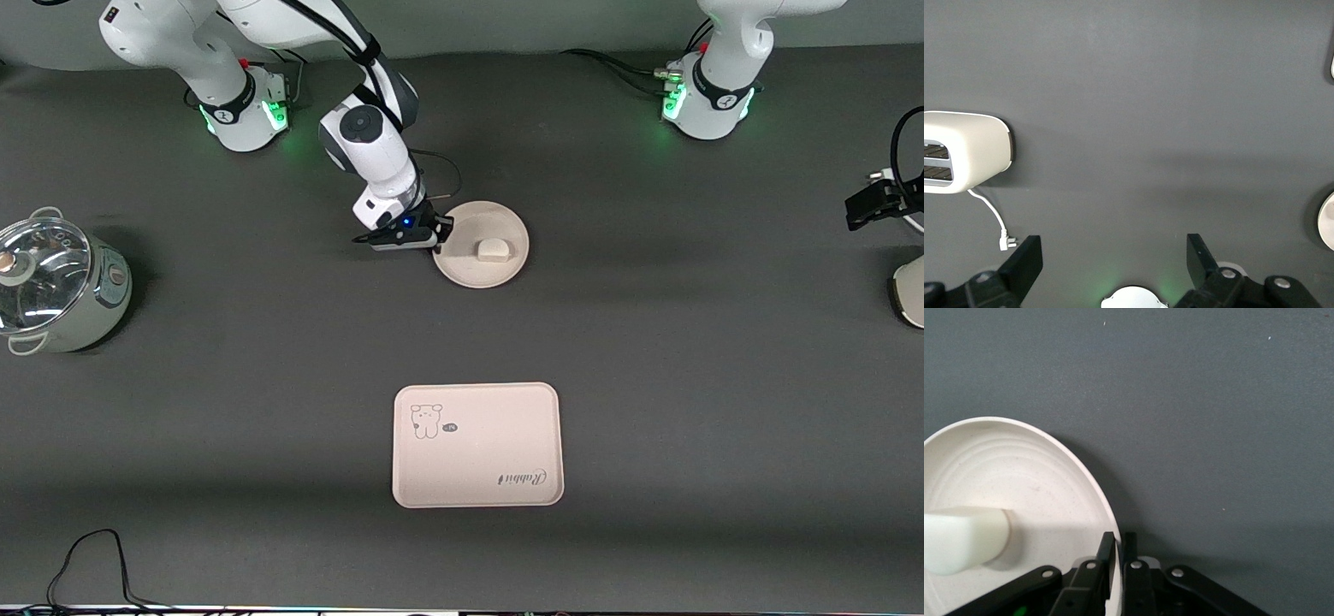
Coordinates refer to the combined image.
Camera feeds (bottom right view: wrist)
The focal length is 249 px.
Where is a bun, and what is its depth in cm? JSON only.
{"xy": [963, 539], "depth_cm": 15.3}
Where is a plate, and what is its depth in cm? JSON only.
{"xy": [1020, 481], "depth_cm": 18.6}
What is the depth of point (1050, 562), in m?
0.18
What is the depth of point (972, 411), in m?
0.20
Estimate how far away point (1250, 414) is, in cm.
15.5
